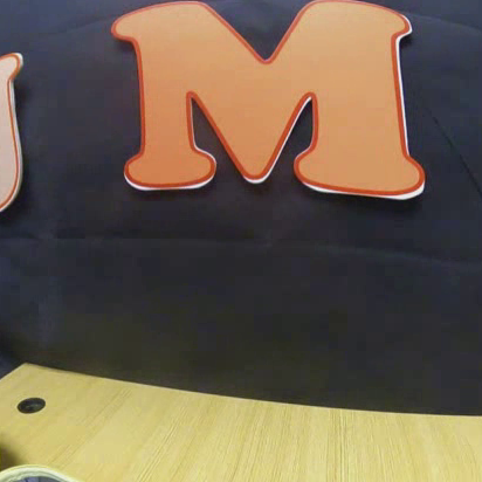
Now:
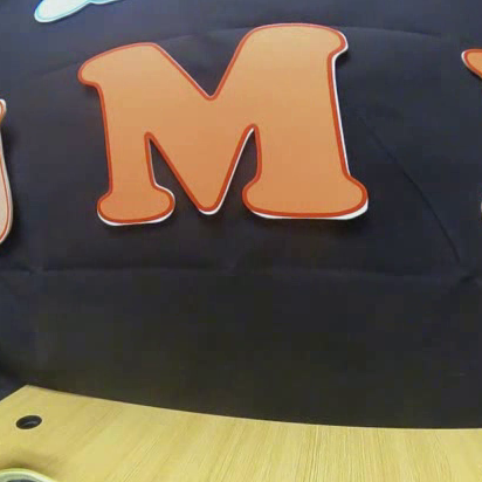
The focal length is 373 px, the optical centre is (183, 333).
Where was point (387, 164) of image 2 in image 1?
[445, 148]
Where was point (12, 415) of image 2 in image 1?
[12, 398]
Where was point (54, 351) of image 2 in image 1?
[60, 328]
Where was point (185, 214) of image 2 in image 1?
[227, 181]
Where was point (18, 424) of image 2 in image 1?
[19, 407]
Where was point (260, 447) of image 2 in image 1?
[285, 432]
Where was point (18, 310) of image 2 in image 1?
[21, 283]
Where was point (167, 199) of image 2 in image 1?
[208, 164]
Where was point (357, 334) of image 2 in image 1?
[395, 318]
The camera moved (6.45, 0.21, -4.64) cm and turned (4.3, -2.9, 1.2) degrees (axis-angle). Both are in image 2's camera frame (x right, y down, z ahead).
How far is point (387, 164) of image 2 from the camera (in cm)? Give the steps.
Same point in image 1: (445, 148)
Lens distortion: too large to triangulate
Estimated depth ≈ 33.6 cm
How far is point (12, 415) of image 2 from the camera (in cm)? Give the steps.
Same point in image 1: (12, 398)
Lens distortion: too large to triangulate
Estimated depth ≈ 68.8 cm
